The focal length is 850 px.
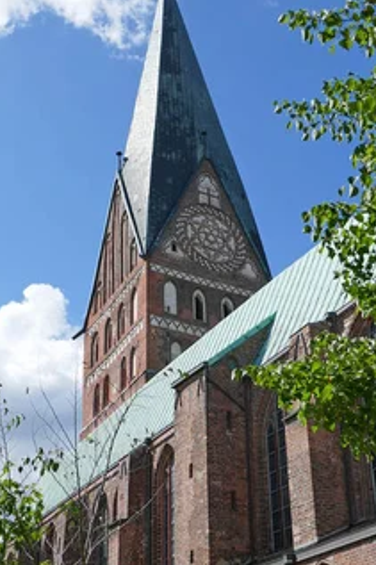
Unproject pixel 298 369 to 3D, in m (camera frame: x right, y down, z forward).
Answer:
(1.07, 0.85, 8.21)

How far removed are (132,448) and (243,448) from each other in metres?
7.44

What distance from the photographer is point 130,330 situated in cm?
4508

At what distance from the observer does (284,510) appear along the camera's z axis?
77.5ft

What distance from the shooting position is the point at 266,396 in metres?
25.7

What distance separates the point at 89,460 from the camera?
3842 cm

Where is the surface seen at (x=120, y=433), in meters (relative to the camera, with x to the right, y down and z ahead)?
(-2.87, 6.43, 35.68)

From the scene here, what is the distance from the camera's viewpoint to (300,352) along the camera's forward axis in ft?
73.4

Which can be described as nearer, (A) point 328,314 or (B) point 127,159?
(A) point 328,314

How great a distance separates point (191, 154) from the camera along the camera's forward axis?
50.5m

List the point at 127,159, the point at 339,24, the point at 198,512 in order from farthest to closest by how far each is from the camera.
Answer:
1. the point at 127,159
2. the point at 198,512
3. the point at 339,24

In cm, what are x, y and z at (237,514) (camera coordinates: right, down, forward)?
(145, 672, 2423)

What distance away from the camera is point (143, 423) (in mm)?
33820

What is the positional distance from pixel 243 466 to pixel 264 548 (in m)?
2.54

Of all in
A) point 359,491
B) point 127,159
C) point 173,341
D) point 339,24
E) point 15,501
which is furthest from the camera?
point 127,159

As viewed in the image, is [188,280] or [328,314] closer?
[328,314]

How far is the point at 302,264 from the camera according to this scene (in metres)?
28.8

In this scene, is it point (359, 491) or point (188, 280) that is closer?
point (359, 491)

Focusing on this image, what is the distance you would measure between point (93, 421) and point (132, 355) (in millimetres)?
5424

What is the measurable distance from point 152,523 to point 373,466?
12029 mm

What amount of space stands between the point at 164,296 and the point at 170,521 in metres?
17.1

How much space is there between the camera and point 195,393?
26484mm

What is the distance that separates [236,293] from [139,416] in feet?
42.5
